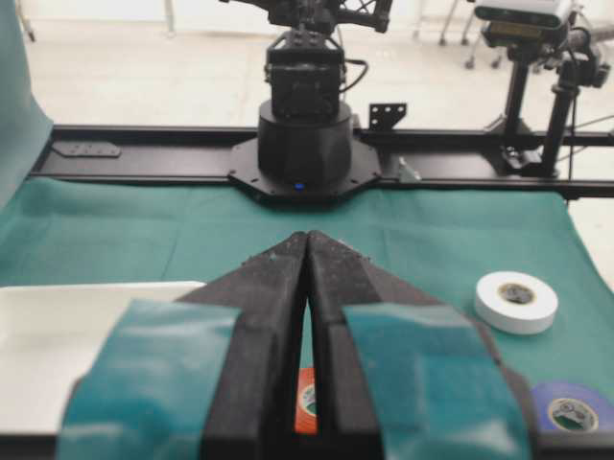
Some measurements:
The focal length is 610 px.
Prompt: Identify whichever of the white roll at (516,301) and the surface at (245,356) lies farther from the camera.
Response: Farther: the white roll at (516,301)

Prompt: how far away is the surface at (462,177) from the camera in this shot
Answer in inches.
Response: Somewhere near 32.7 in.

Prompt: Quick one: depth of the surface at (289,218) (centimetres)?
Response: Approximately 75.0 cm.

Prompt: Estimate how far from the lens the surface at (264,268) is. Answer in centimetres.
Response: I'd say 12.8 cm.

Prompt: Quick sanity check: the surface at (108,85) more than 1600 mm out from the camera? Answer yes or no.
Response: Yes.

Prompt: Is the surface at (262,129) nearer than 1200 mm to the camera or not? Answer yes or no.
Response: Yes.

